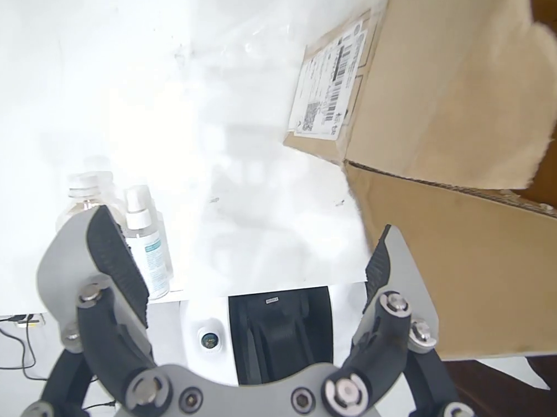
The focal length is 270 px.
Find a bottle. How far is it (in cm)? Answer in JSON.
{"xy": [142, 237], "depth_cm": 30.6}
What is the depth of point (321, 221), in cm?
37.7
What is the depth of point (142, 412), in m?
0.053
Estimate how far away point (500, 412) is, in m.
0.620
